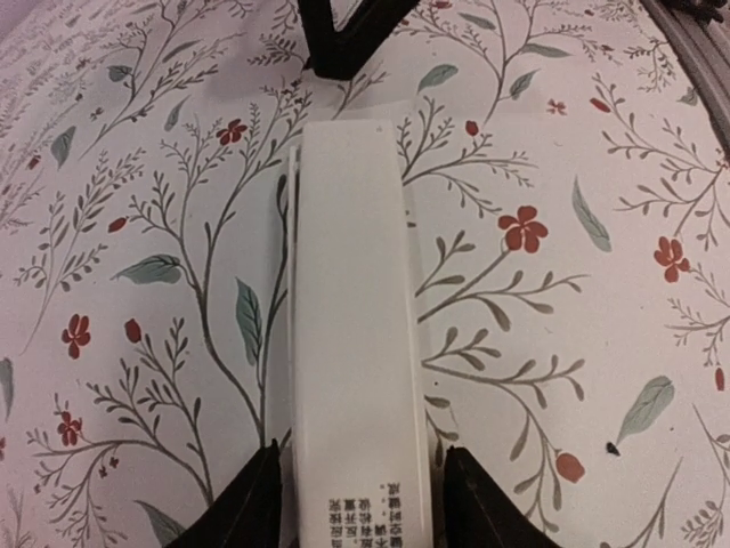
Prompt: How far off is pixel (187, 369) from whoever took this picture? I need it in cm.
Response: 11.3

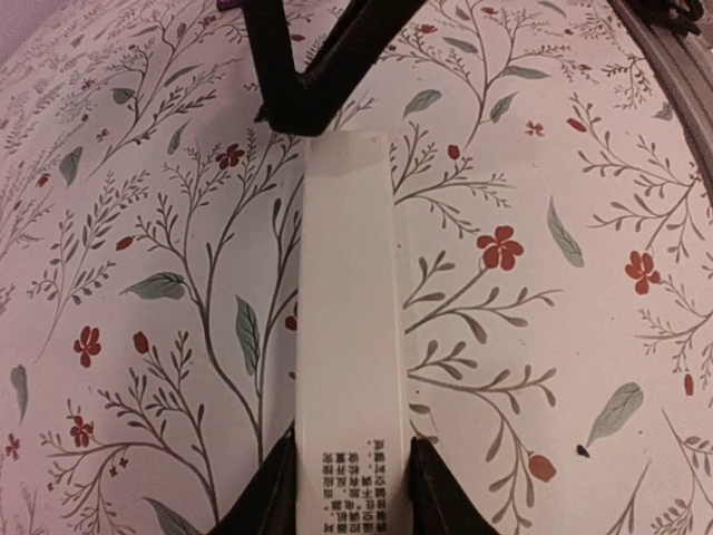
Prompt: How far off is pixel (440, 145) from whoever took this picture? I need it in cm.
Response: 15.5

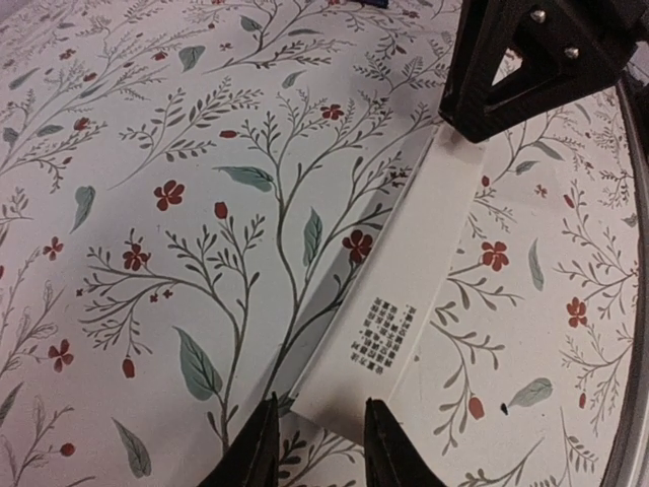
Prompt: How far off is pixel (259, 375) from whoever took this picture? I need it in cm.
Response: 12.7

